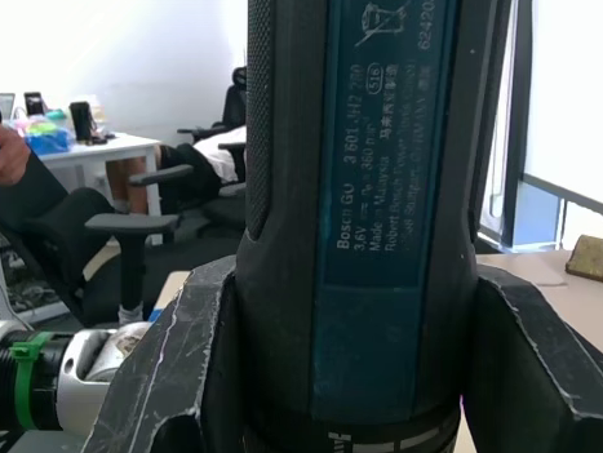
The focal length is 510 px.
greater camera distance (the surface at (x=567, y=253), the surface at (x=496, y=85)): The surface at (x=567, y=253)
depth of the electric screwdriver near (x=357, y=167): 6.2 centimetres
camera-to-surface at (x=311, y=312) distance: 6.9 centimetres
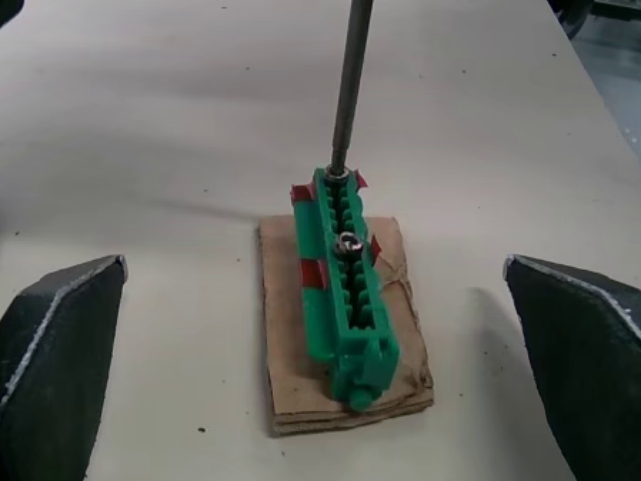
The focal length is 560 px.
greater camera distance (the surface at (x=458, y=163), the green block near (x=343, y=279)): The surface at (x=458, y=163)
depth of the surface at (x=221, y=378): 9.8 centimetres
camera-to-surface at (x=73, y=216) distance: 12.4 centimetres
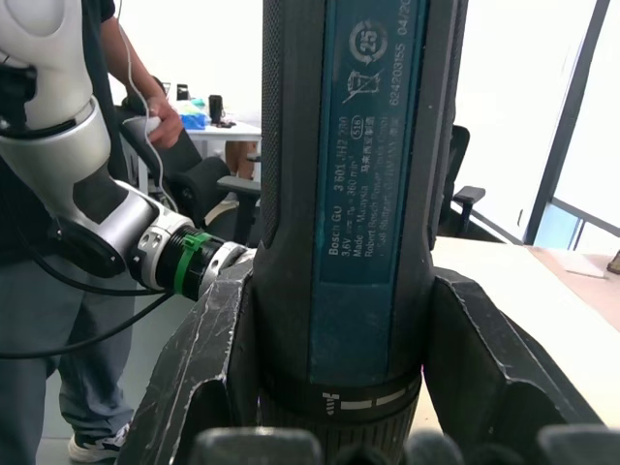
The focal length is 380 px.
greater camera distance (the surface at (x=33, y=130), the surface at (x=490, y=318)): The surface at (x=33, y=130)
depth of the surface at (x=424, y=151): 6.4 centimetres
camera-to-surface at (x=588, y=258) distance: 67.4 centimetres
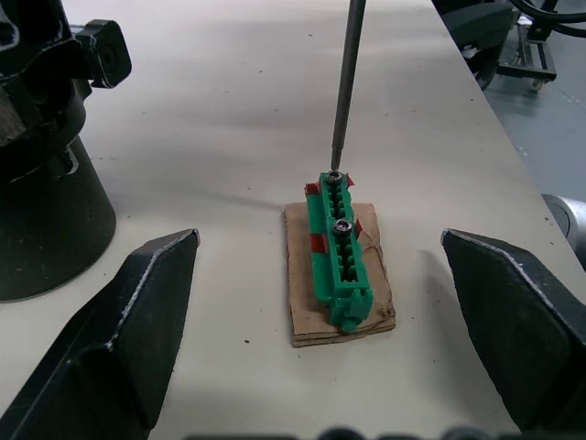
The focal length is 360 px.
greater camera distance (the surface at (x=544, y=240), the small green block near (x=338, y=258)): The surface at (x=544, y=240)
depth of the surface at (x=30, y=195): 8.5 centimetres
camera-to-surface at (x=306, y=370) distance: 8.8 centimetres
